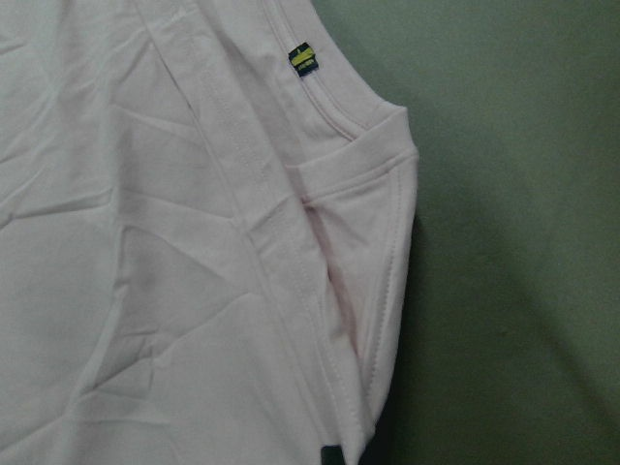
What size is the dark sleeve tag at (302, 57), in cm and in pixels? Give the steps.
Real span ≈ 1.5 cm
Endpoints: (296, 47), (310, 71)
Apparent span = √((310 - 296)² + (71 - 47)²) = 28 px
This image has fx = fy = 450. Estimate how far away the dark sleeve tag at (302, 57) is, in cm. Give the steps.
Depth = focal length · real span / apparent span = 450 · 1.5 / 28 = 24.1 cm
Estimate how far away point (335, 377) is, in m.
0.181
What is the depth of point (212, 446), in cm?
21.4
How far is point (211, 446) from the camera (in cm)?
21.4
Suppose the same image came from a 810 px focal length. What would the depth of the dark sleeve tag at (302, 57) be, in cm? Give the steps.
Depth = focal length · real span / apparent span = 810 · 1.5 / 28 = 43.4 cm
